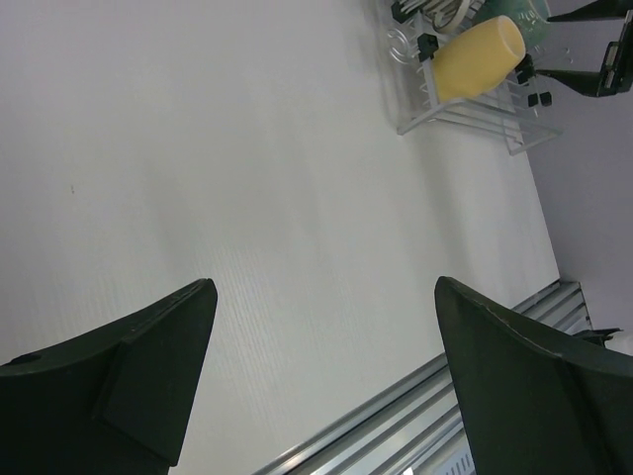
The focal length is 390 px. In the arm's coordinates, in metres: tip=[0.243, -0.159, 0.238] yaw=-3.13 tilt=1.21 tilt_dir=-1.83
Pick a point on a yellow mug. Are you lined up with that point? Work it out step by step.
Yellow mug: pixel (478, 59)
Spot straight below the gripper: (176, 316)
Offset right in the picture ≈ 0.292 m
Offset up in the picture ≈ 0.305 m
Picture right, in the arm's axes = (cos(yaw), sin(yaw)) = (cos(-3.13), sin(-3.13)) = (-1.000, -0.012)
Picture up, in the arm's axes = (-sin(yaw), cos(yaw)) = (0.012, -1.000)
Move = offset right × picture right + offset up × picture up = 0.292 × (-1.000, -0.012) + 0.305 × (0.012, -1.000) = (-0.288, -0.309) m
Goal = tip + move = (0.243, -0.159) + (-0.288, -0.309) = (-0.045, -0.468) m
Distance to move = √((-0.288)² + (-0.309)²) = 0.422 m
Lined up (within 0.02 m)? 0.422 ≥ 0.02, so no
